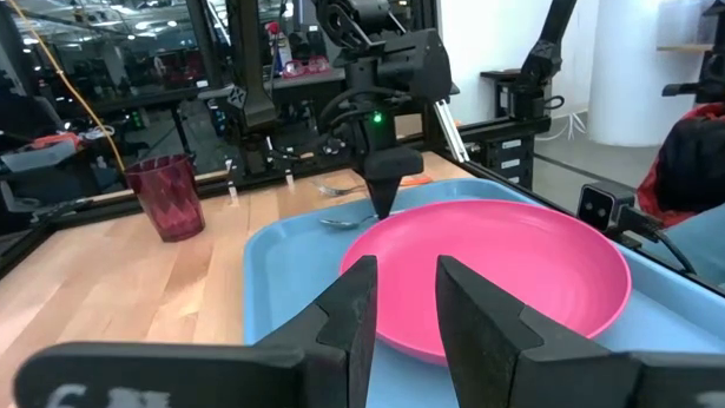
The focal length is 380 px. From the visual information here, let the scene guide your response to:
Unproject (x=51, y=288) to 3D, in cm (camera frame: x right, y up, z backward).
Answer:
(-40.2, -10.9, -49.5)

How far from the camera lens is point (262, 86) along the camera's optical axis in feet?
2.203

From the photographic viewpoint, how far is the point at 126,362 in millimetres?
36

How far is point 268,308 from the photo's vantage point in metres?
0.388

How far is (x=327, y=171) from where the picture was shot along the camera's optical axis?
2.618ft

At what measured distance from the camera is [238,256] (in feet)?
1.677

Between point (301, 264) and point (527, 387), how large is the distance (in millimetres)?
424

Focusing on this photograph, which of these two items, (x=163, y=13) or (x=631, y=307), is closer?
(x=631, y=307)

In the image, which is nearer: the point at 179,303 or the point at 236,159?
the point at 179,303

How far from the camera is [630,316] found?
1.029 feet

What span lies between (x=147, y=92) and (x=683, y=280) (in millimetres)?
3974

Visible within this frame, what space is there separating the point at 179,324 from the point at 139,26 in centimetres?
389.2

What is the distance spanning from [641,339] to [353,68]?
15.26 inches

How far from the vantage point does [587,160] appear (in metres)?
3.277

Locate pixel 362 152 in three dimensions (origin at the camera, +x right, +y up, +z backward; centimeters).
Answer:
(0.0, 6.3, -47.3)

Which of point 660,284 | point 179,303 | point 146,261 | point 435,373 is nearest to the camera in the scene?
point 435,373

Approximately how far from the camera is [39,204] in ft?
8.732
